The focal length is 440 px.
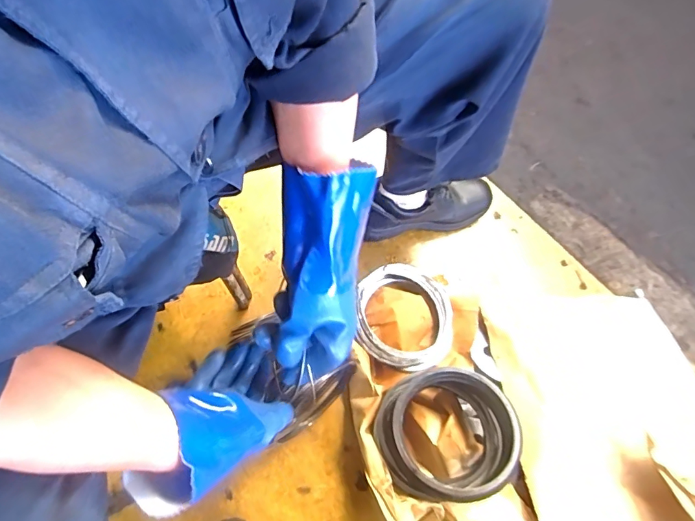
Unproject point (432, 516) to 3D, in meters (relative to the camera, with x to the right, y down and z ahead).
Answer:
(0.117, 0.365, 0.647)

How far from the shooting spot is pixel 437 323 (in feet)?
2.60

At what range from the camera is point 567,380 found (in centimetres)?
76.1

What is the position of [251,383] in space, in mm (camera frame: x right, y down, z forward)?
(-116, 146, 511)

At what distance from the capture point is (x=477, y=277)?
2.763ft

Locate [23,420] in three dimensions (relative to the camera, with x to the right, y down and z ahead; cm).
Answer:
(-18.1, 8.9, 22.2)

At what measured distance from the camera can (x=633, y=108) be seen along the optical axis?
99.6 centimetres

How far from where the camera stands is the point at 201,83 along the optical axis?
21.9cm

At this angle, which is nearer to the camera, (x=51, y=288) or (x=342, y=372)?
(x=51, y=288)

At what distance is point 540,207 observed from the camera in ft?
3.02

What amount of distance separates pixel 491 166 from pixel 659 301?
1.417ft

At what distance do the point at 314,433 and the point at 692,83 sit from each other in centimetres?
116.5

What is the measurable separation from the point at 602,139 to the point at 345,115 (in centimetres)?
80.0

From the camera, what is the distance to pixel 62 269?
0.15m

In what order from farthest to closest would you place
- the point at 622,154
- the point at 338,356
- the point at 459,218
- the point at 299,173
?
the point at 622,154 > the point at 459,218 > the point at 338,356 > the point at 299,173

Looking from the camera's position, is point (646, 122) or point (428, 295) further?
point (646, 122)

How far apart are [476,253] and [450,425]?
1.076 ft

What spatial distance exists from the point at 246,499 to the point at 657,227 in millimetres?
905

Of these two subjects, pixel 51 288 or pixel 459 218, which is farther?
pixel 459 218

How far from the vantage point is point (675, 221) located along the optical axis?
3.053ft

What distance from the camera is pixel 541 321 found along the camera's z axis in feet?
2.71

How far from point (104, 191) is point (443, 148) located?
46.3 centimetres

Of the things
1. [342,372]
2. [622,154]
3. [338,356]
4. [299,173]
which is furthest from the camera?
[622,154]
